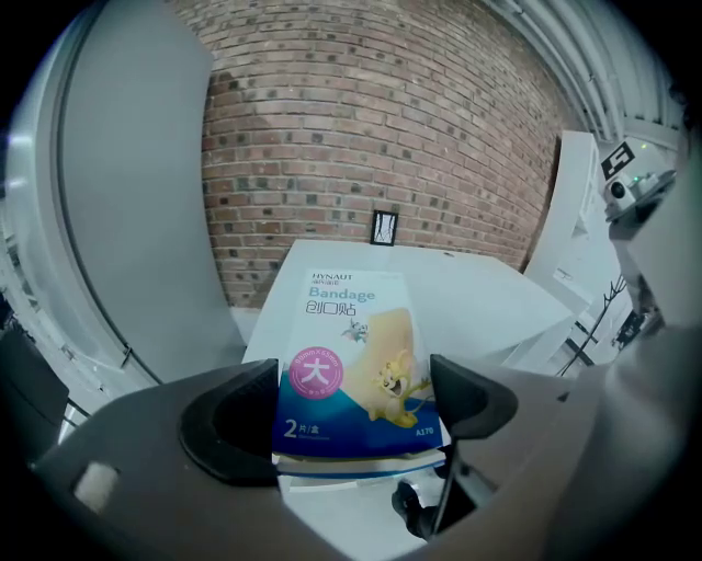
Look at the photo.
the point at (338,184) depth beyond the point at (462,330):
0.291 m
the point at (462,330) to the point at (480,208) dist:
0.829 m
depth at the point at (449,185):
0.671 m
less depth (the point at (480,208) vs the point at (219,185)):
The point at (219,185)
